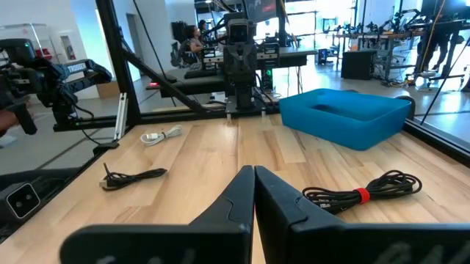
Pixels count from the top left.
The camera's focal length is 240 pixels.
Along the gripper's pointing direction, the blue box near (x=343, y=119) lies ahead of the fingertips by 0.36m.
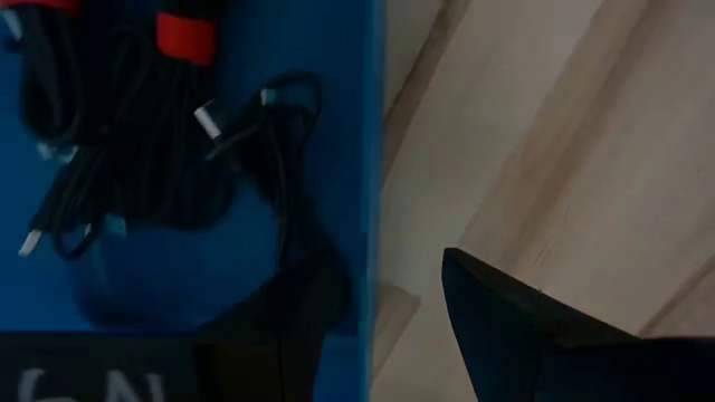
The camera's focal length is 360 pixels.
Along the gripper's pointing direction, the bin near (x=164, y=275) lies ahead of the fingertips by 0.08m.
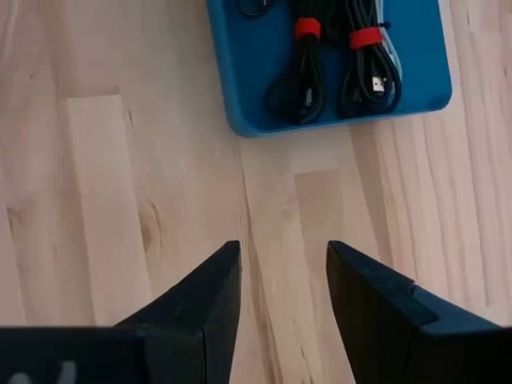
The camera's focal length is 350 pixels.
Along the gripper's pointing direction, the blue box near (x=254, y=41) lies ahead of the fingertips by 0.24m.
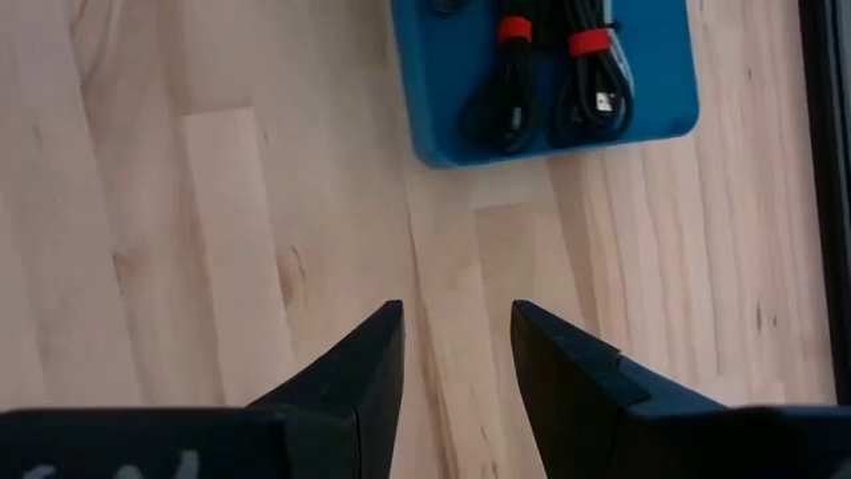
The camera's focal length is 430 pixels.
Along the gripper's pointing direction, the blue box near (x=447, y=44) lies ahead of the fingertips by 0.24m.
